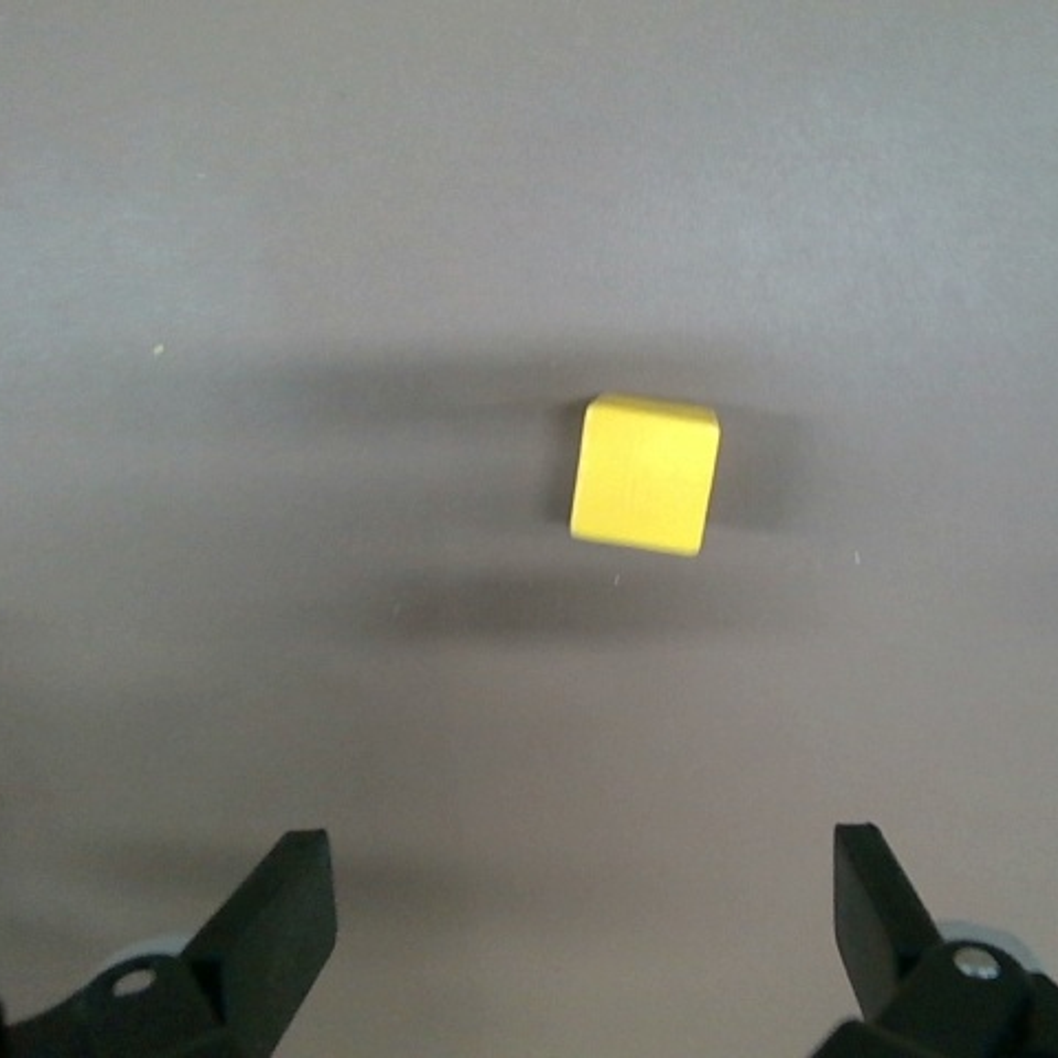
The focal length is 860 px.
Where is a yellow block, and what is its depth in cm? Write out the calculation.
Pixel: (646, 450)
Edges: (580, 464), (711, 483)
Size in the image = √((711 − 580)² + (483 − 464)²) = 132 px
True size ≈ 4.9 cm
Distance from the camera = focal length × true size / size in the image = 860 × 4.9 / 132 = 31.9 cm
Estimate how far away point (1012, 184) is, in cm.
32.9
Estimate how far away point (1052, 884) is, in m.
0.40
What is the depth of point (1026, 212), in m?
0.33
